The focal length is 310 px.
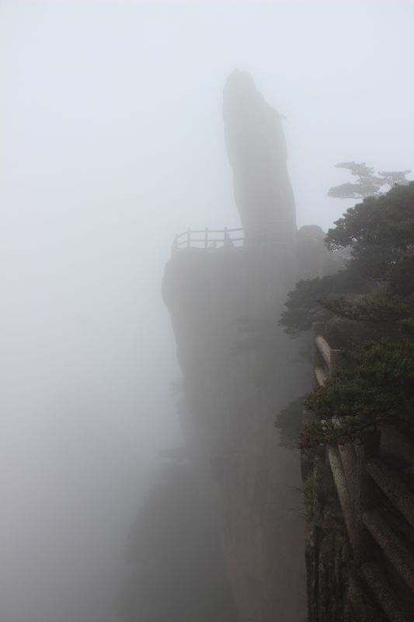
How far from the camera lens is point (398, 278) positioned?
6520 mm

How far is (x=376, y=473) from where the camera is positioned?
10.4 ft

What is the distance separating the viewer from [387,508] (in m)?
3.42

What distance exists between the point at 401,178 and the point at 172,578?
3136 centimetres

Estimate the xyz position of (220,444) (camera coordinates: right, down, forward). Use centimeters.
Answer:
(88, 888, 2067)

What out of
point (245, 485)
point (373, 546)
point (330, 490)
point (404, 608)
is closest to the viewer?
point (404, 608)

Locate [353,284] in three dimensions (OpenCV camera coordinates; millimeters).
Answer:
(4846, -885, 10234)

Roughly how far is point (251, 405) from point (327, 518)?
15.2 m

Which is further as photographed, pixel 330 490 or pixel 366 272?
pixel 366 272

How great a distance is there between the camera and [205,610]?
18.8 meters

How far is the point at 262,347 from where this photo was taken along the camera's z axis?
18.5 metres

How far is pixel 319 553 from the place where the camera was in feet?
12.6

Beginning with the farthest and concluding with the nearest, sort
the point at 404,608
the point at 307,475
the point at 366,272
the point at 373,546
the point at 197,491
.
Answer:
the point at 197,491 → the point at 366,272 → the point at 307,475 → the point at 373,546 → the point at 404,608

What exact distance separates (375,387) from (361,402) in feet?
0.98

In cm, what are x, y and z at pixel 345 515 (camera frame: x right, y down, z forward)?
(161, 239, 362)

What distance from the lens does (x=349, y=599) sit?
10.2 feet

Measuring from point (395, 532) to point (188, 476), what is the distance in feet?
95.4

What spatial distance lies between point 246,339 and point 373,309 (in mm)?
13309

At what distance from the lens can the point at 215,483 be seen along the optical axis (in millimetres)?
18969

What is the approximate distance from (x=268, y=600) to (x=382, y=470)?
17466 mm

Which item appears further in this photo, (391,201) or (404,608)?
(391,201)

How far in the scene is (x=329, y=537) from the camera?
3.88m

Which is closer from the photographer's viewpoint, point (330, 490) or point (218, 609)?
point (330, 490)
